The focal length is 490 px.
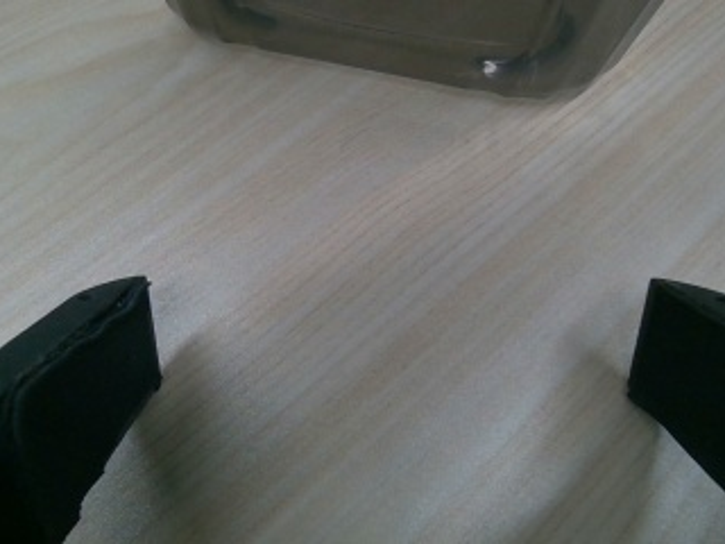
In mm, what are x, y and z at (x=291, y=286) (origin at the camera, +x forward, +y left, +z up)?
(106, 16, -3)

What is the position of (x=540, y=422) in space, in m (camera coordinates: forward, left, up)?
(0.095, -0.034, -0.029)

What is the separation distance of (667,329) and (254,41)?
124mm

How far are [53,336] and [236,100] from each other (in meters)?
0.08

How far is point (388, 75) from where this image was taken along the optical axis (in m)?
0.14

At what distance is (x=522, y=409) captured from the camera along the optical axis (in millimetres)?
96

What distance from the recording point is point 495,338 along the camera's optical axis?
0.10m

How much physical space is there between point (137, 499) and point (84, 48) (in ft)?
0.40

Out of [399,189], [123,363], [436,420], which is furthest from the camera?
[399,189]

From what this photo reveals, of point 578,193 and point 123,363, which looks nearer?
point 123,363

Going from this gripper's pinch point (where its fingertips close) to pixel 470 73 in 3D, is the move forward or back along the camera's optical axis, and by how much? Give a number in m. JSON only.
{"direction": "forward", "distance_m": 0.021}

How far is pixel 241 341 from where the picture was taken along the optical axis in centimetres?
10.1

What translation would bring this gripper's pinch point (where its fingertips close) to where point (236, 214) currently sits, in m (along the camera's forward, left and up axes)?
(0.000, 0.036, 0.021)

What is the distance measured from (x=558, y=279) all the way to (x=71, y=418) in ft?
0.31

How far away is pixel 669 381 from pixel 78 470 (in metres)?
0.09

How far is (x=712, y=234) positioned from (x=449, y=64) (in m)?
0.08

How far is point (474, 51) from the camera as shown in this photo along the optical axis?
0.14 metres

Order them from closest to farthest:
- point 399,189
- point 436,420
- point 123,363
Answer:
point 123,363 < point 436,420 < point 399,189

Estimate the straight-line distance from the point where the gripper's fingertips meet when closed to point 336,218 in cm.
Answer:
2.4

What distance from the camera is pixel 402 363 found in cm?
10.0

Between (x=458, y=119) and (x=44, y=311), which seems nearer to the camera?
(x=44, y=311)

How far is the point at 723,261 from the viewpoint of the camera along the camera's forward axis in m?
0.11

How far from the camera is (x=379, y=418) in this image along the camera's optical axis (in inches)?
3.74

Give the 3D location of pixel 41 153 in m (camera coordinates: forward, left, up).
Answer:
(0.121, 0.081, 0.030)

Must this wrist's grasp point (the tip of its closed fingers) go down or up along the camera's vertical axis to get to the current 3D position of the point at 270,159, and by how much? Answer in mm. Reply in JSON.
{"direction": "up", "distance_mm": 35}

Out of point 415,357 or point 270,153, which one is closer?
point 415,357

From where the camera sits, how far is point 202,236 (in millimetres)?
111
